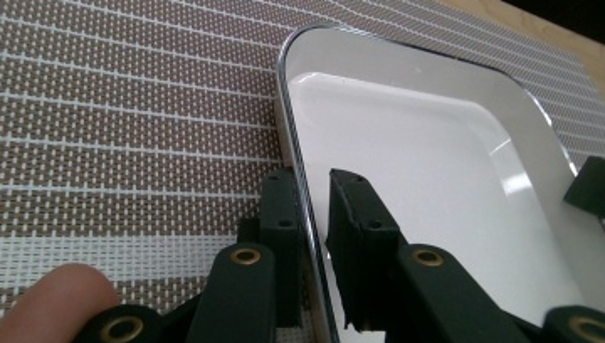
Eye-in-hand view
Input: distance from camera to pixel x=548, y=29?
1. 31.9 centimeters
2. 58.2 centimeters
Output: 1
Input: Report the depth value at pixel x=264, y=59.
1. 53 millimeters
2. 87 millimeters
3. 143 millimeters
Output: 3
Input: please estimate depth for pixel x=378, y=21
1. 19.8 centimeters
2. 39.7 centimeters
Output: 1
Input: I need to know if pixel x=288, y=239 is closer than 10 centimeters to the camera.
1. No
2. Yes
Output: 2
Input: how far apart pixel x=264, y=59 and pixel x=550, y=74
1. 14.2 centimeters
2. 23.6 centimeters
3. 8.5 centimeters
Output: 2
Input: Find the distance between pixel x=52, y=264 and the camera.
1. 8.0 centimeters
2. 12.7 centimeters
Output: 1
